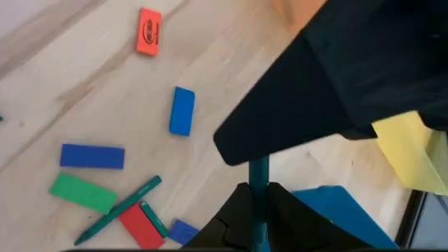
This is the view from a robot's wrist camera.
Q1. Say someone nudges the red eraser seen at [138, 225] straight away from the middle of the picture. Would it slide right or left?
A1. Left

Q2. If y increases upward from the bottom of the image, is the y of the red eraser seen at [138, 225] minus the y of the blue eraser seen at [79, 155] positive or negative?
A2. Negative

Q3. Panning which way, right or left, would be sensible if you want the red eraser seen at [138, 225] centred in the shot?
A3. Left

